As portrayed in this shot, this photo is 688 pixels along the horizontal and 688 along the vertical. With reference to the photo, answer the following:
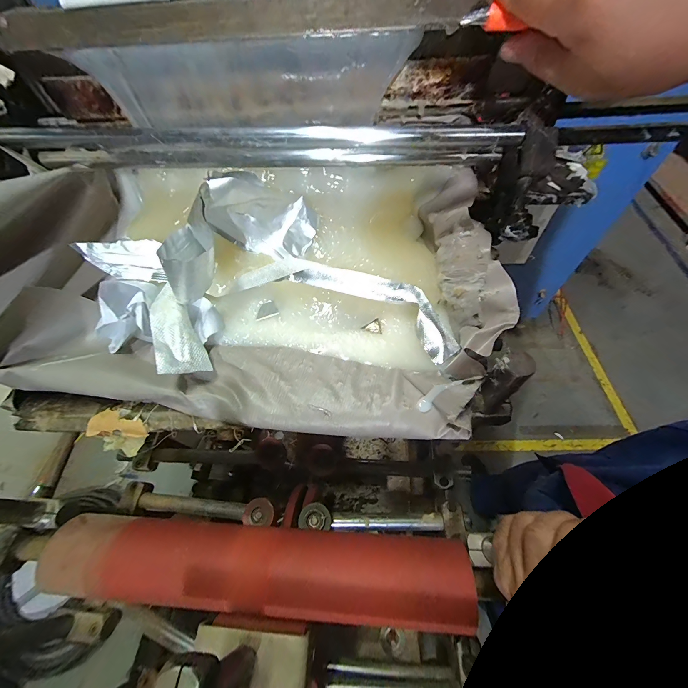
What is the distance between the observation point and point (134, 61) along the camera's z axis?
27.1 cm

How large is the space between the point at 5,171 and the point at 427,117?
0.427 m

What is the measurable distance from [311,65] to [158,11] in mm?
133

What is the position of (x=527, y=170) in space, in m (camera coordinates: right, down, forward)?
(0.153, -0.144, 0.243)

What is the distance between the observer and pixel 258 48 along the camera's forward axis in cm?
25.8

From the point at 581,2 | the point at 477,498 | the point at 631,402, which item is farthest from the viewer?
the point at 631,402

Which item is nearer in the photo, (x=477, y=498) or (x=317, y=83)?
(x=317, y=83)

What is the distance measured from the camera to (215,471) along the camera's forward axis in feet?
2.343

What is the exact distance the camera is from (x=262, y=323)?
0.309 meters

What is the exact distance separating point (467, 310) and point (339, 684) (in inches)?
20.46

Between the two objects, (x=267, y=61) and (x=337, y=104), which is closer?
(x=267, y=61)

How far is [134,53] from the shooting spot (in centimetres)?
26.5

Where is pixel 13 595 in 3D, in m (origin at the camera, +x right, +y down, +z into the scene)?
(-1.616, 1.232, 1.431)

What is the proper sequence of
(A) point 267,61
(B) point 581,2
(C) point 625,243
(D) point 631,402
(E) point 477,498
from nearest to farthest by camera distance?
(B) point 581,2, (A) point 267,61, (E) point 477,498, (D) point 631,402, (C) point 625,243

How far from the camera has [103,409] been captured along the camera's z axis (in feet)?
0.932

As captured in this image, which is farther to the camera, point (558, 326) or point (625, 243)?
point (625, 243)

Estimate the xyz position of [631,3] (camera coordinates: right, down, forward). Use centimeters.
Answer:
(13.9, -16.5, 14.1)

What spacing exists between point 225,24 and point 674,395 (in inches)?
97.89

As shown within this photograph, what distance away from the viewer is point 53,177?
0.946 feet

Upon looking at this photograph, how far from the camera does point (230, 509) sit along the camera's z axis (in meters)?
0.512

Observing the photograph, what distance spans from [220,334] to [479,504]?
139.2 centimetres

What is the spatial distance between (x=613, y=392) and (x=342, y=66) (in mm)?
1977

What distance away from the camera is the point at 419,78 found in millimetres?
278
